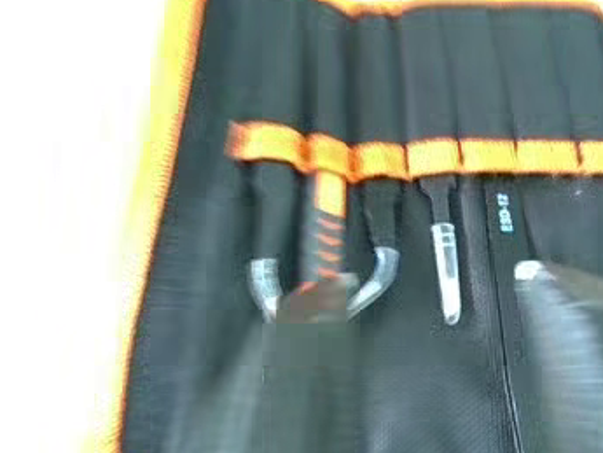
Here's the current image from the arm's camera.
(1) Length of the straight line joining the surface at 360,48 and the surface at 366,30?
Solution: 8 mm
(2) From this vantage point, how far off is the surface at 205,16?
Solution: 196 mm
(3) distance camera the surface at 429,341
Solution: 165 mm
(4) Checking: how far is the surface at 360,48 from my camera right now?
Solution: 214 mm
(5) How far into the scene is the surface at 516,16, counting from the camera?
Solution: 218 mm
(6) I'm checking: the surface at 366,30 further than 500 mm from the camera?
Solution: no
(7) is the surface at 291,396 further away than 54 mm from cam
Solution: yes
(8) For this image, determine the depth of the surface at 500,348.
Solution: 163 mm
